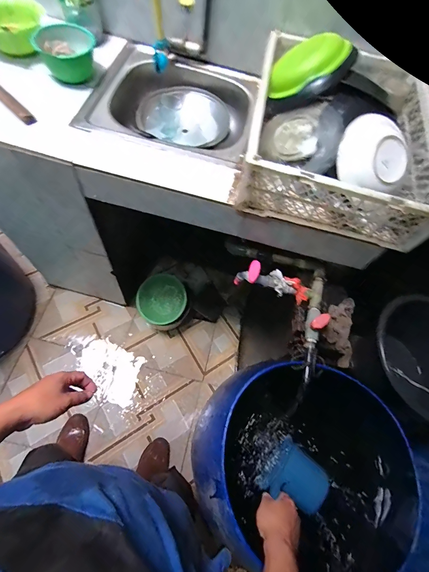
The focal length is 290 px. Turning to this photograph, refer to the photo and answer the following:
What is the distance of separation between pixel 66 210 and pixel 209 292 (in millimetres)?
774

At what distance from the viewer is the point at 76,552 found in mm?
255

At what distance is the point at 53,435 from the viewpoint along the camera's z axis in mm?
1142

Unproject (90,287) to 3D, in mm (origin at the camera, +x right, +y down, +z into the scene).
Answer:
(-618, 7, 1442)

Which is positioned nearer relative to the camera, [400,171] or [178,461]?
[400,171]

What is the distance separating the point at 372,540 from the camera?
688 mm

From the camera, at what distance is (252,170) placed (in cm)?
53.9

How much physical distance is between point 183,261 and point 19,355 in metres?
0.868

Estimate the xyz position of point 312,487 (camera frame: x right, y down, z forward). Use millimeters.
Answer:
(234, 483, 694)

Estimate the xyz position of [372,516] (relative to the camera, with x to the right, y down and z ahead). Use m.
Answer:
(0.388, 0.566, 0.711)

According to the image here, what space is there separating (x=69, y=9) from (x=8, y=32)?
173 mm

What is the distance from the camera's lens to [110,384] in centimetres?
129.6

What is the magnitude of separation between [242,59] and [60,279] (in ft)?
3.273

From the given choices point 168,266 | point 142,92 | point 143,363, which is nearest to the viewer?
point 142,92

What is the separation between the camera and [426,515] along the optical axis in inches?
27.76

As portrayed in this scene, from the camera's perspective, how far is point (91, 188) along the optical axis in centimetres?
71.0

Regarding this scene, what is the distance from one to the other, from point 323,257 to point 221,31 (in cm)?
65.7

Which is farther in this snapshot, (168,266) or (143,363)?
(168,266)

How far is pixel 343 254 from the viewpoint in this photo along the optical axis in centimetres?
69.3

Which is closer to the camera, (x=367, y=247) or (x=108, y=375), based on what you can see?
(x=367, y=247)

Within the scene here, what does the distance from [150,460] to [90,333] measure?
616 mm

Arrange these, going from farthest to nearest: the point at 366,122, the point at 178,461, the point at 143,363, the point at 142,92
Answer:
1. the point at 143,363
2. the point at 178,461
3. the point at 142,92
4. the point at 366,122

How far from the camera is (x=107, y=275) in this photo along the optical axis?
1439 millimetres
